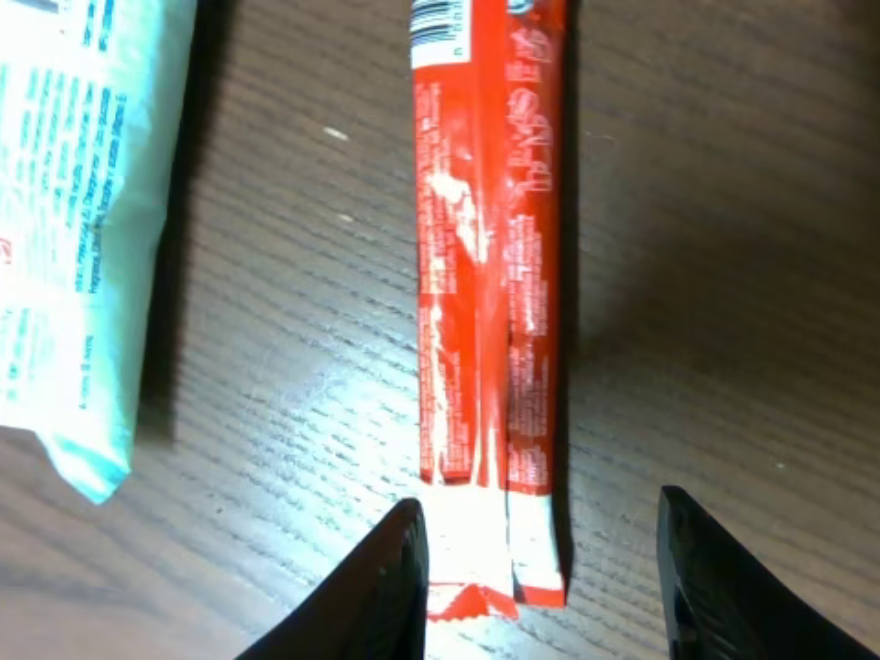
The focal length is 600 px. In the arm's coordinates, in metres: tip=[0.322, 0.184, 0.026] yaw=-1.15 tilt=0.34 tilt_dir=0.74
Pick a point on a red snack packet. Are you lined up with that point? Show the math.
Red snack packet: at (486, 43)
Where the gripper would land: (543, 483)
Gap right in the picture ≈ -0.010 m
Gap up in the picture ≈ 0.085 m
Picture right, in the arm's axes = (cos(yaw), sin(yaw)) = (cos(-1.15), sin(-1.15)) = (0.408, -0.913)
Picture up, in the arm's axes = (-sin(yaw), cos(yaw)) = (0.913, 0.408)
Move = gap right · picture right + gap up · picture up = -0.010 · (0.408, -0.913) + 0.085 · (0.913, 0.408) = (0.074, 0.044) m
New position = tip + move = (0.322, 0.184) + (0.074, 0.044) = (0.396, 0.228) m
Length of the move = √(0.074² + 0.044²) = 0.086 m
Lined up (within 0.02 m)? 0.086 ≥ 0.02, so no
